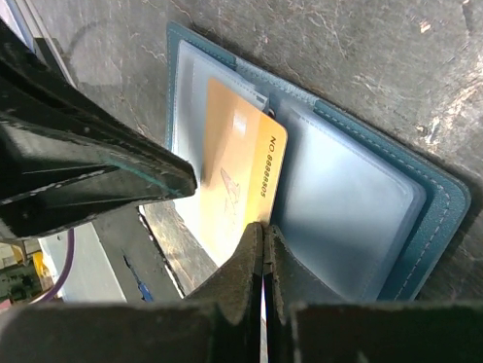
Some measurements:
Quick one: is the gripper right or left of the card holder @ <398, 277> in the frame? Left
in this photo, which way does the orange-tan credit card @ <245, 141> have to slide to end up at the card holder @ <398, 277>: right or left? Right
fingertips past the orange-tan credit card @ <245, 141> after moving the gripper 60mm forward? Yes
Vertical direction only, in the image: which way is the card holder @ <398, 277> from the orange-tan credit card @ <245, 141>, up or down? Down
